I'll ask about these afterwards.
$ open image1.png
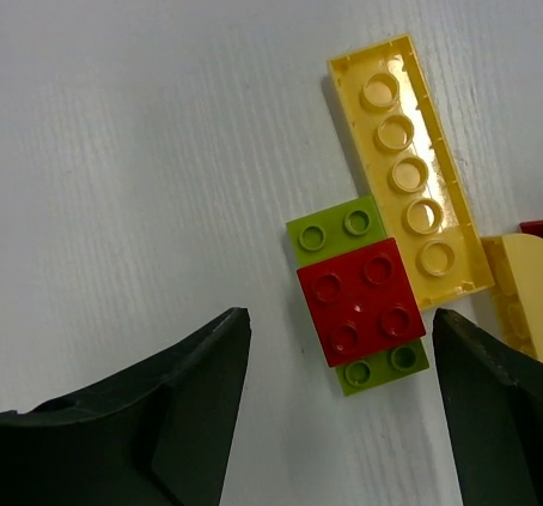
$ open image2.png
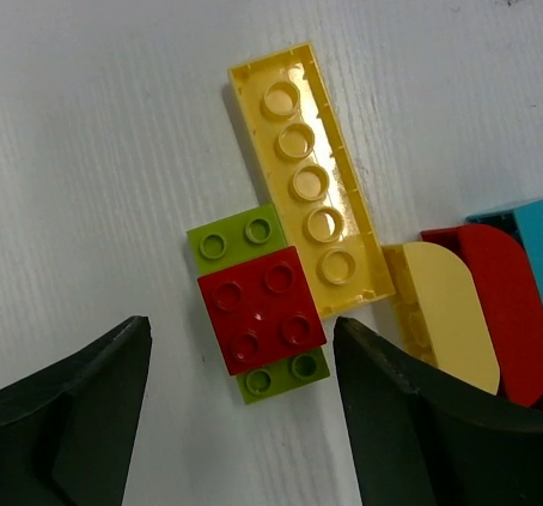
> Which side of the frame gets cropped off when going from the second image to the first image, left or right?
right
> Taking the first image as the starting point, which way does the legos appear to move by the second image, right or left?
left
